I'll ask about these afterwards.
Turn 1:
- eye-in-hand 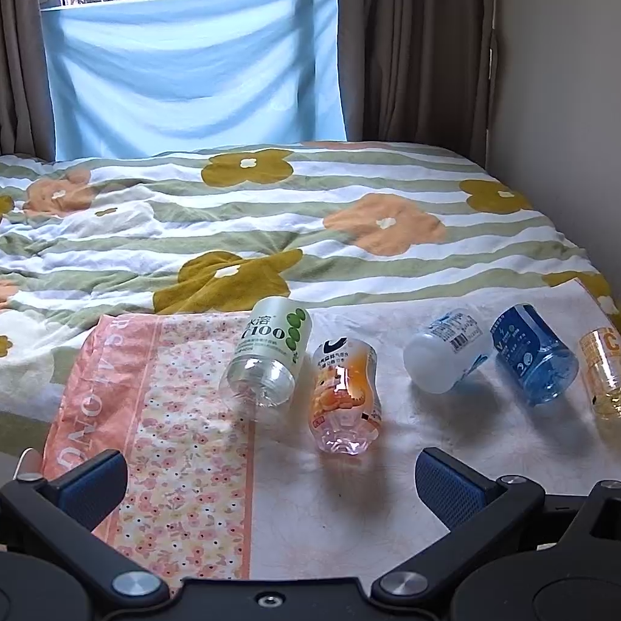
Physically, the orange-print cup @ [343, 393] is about 10 cm in length.
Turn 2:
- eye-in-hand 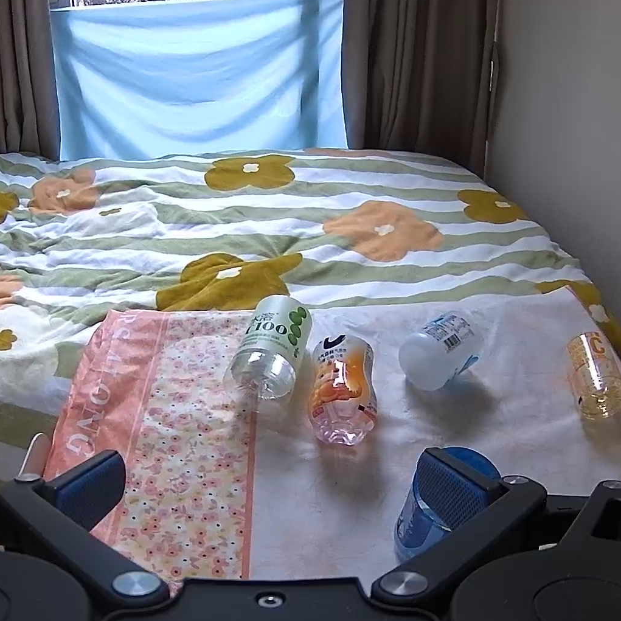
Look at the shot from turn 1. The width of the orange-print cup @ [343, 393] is 5 cm.
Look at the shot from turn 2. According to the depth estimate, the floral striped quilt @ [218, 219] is 109 cm from the camera.
